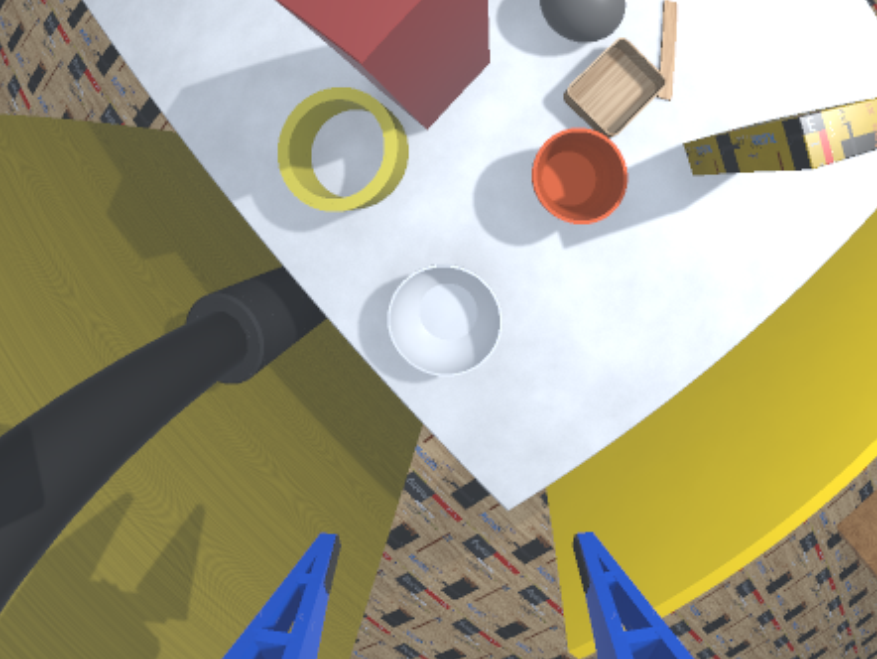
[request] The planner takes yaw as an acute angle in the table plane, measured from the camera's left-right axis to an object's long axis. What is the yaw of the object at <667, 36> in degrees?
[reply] 83
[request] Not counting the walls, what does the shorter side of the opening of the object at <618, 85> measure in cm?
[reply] 5.0
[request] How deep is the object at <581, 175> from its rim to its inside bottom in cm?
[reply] 5.3
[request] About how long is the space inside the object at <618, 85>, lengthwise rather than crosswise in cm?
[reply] 6.8
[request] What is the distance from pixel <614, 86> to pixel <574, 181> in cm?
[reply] 8.9
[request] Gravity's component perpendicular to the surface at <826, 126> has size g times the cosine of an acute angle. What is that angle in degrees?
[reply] 0
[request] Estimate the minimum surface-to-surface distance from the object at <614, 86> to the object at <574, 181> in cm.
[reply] 1.3
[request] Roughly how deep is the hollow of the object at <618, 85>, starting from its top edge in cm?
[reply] 2.3
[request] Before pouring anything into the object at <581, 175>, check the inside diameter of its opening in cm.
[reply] 6.3
